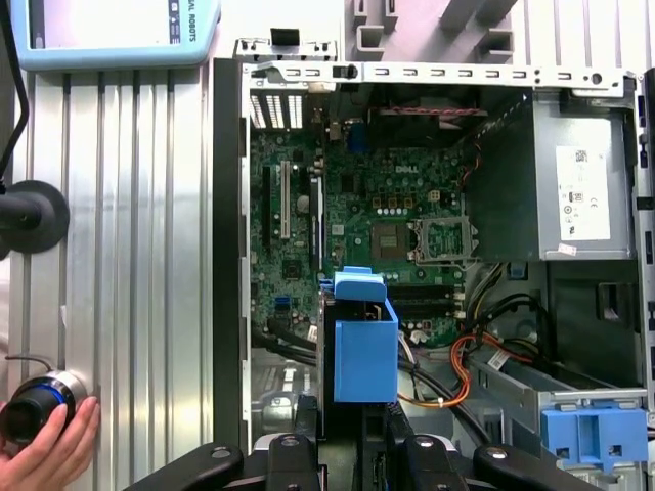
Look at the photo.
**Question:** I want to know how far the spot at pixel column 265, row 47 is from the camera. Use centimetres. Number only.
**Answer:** 35.2

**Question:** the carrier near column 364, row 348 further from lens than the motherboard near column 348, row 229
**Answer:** no

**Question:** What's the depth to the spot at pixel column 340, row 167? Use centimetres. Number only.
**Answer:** 46.3

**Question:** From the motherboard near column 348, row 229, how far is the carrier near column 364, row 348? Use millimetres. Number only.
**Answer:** 340

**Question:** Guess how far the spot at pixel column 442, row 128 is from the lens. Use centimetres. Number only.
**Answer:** 36.5

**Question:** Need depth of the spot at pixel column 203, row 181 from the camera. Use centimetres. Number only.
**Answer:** 46.9

